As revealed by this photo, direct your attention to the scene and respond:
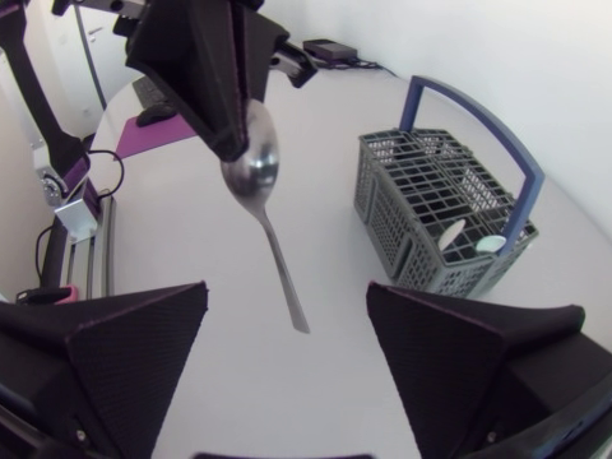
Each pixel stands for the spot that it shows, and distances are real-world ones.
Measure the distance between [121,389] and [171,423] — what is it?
0.898ft

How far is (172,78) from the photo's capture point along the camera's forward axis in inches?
4.09

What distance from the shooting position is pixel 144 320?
0.061m

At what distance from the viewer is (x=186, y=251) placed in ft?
1.280

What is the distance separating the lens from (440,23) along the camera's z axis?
0.610 m

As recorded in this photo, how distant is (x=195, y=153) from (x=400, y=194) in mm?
444

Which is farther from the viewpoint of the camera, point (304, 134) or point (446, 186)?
point (304, 134)

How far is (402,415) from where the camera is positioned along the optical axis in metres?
0.244

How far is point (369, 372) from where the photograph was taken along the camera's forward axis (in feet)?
0.915

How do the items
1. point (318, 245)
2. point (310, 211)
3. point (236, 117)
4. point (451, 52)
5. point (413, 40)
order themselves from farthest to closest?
point (413, 40)
point (451, 52)
point (310, 211)
point (318, 245)
point (236, 117)

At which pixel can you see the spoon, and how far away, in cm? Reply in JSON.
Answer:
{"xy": [253, 168], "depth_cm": 9.7}

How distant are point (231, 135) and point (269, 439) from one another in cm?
28.0

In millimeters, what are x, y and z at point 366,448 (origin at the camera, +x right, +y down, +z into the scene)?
(63, 217, 223)

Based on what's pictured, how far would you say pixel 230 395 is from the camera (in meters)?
0.263

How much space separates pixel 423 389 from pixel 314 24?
5.098 ft

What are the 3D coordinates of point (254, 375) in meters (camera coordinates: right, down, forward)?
(-0.053, 0.157, 0.280)

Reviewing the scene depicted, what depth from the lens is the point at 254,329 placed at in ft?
1.037

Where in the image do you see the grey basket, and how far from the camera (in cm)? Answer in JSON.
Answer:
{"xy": [443, 211], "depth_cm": 26.7}

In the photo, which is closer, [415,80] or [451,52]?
[415,80]
